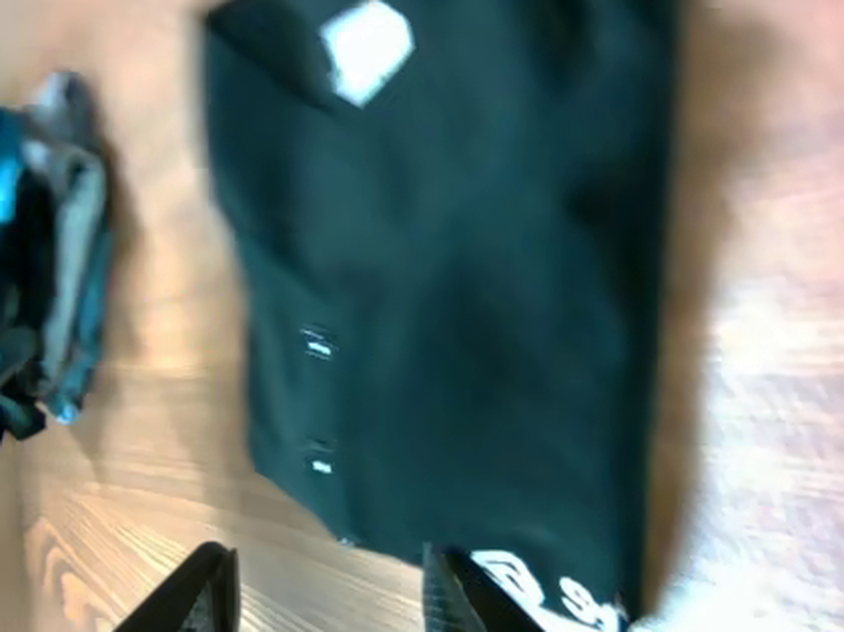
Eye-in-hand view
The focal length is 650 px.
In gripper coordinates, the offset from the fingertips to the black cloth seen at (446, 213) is 1in to the right, 1in up and 5in forward.
